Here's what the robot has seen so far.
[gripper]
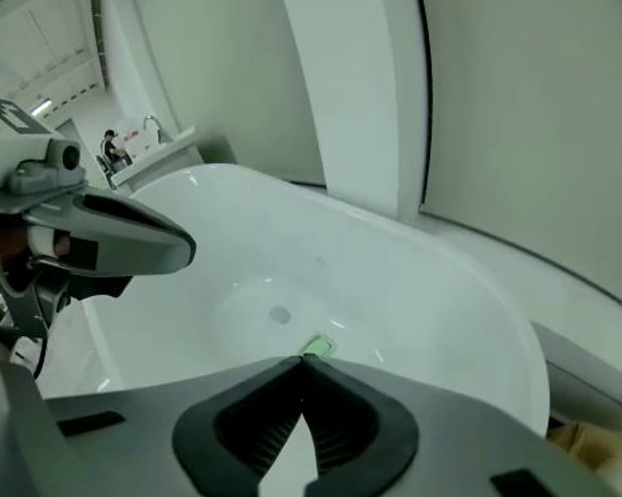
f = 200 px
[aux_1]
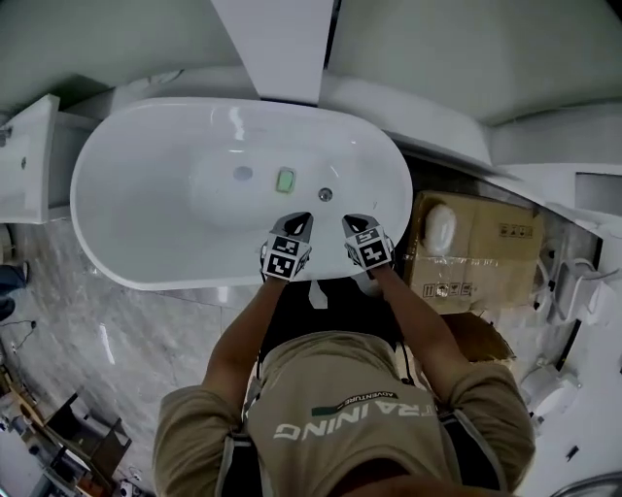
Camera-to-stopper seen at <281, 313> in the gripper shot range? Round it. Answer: I'd say 73 centimeters.
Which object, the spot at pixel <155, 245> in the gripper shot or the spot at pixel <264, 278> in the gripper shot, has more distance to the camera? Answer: The spot at pixel <264, 278> in the gripper shot is further away.
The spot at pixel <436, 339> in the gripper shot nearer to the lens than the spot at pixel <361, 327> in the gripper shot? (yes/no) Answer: yes
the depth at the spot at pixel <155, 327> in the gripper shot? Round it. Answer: Somewhere near 60 centimeters.
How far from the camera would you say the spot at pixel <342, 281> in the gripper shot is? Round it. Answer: I'd say 60 centimeters.
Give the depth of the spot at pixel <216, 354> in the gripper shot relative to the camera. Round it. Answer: About 65 centimeters.
